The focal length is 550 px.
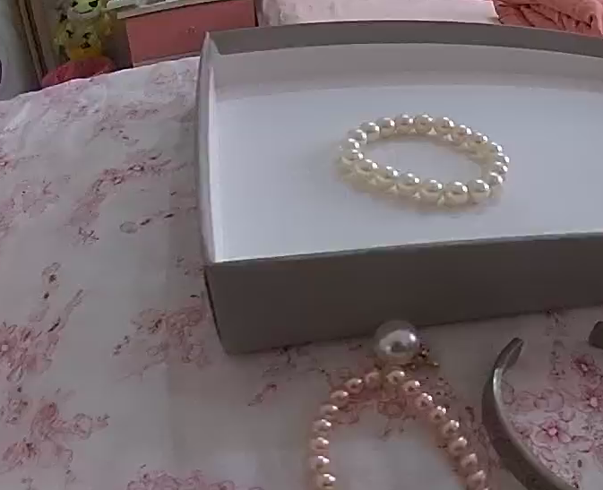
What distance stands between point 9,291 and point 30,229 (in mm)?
39

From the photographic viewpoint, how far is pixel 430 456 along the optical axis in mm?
130

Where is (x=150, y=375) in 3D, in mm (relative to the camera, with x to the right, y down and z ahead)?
(-45, 37, 155)

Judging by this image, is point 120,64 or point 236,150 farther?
point 120,64

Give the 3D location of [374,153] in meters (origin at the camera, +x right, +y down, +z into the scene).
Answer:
(0.031, -0.041, 0.242)

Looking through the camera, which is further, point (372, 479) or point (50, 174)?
point (50, 174)

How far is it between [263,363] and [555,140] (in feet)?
0.640

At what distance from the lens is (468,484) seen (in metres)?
0.122

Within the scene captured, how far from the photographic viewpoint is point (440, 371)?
151mm

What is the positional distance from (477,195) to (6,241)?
19.5 centimetres

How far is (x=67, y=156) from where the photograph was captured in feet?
0.881

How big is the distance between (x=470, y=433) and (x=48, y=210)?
0.197 metres

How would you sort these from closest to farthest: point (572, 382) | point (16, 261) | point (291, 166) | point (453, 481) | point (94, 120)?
point (453, 481) → point (572, 382) → point (16, 261) → point (291, 166) → point (94, 120)

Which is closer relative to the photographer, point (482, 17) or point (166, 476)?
point (166, 476)

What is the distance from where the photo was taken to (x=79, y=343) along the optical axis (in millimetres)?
166

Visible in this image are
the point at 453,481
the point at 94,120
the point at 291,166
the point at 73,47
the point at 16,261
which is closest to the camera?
the point at 453,481

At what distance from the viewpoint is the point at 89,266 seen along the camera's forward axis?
196 mm

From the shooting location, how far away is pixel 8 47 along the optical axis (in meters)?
1.699

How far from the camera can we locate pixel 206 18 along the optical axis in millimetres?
1741

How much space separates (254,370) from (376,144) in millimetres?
133

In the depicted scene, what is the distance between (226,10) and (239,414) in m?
1.822

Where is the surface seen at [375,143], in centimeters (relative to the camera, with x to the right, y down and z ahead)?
(3.3, -4.7, 24.9)

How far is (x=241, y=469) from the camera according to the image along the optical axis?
0.130m
